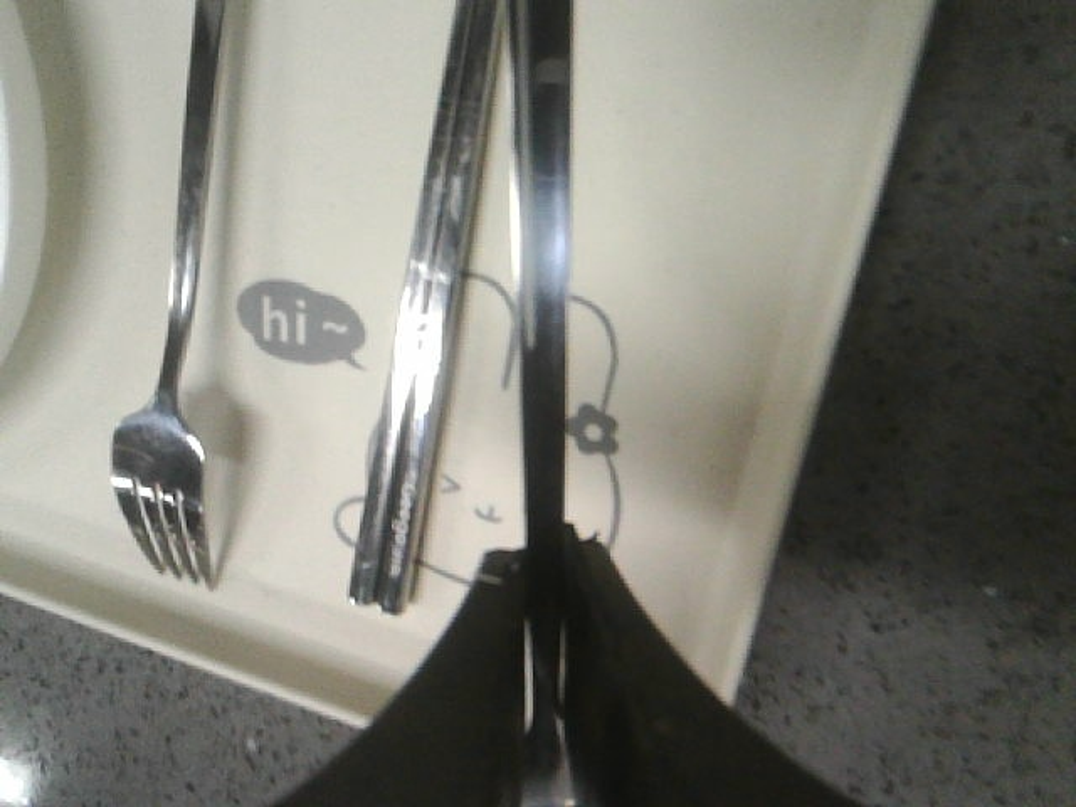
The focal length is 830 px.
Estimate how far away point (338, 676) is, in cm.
20.4
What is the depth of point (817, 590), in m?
0.18
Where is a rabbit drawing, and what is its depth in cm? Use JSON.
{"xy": [580, 431], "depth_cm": 18.2}
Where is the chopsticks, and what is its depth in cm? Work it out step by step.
Position in the image: (431, 305)
Edge pixels: (401, 300), (461, 310)
Apparent size = sqrt((461 - 401)^2 + (310 - 300)^2) = 61 px
Real size: about 1.4 cm
Distance = focal length * real size / apparent size = 830 * 1.4 / 61 = 19.0 cm
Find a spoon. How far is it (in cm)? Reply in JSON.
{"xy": [543, 253], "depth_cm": 9.4}
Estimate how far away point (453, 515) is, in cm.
19.4
